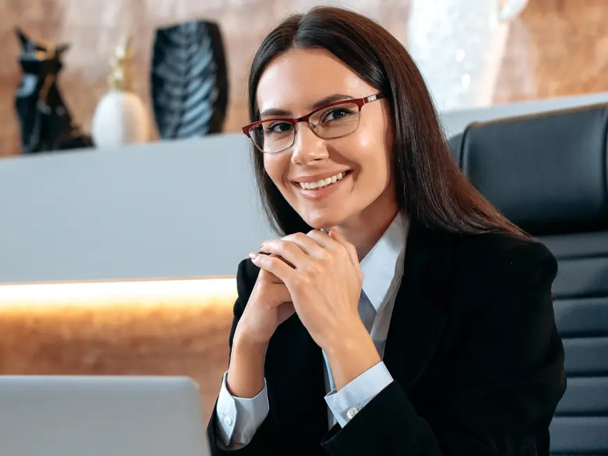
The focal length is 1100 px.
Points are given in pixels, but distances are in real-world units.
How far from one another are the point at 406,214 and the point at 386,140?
3.9 inches

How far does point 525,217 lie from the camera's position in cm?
153

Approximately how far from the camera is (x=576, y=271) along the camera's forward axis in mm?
1517

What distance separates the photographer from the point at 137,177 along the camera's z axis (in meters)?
2.38

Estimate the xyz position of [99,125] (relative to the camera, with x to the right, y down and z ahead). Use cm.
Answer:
(-49, -25, 263)

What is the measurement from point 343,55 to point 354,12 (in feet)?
0.25

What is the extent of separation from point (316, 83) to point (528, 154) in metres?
0.47

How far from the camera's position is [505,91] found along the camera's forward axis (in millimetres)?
2420

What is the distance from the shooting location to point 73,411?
814 millimetres

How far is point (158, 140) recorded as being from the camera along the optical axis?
2.78 m

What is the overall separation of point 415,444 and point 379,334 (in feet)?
0.74

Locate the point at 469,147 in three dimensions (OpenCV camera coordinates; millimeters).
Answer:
(225, -111, 1554)

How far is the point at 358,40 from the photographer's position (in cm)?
117

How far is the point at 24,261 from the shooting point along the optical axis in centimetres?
253

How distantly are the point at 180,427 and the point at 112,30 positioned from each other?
2.24 meters

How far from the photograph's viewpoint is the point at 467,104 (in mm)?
2177

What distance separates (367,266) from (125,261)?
1.25m

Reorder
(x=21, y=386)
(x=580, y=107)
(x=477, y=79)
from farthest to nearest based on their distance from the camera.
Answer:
(x=477, y=79) → (x=580, y=107) → (x=21, y=386)

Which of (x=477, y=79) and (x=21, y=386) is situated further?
(x=477, y=79)

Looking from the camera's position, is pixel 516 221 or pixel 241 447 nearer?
pixel 241 447

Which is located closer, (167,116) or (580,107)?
(580,107)

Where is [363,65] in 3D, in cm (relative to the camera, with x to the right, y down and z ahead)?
(6, -17, 116)

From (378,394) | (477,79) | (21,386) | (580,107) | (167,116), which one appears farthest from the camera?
(167,116)
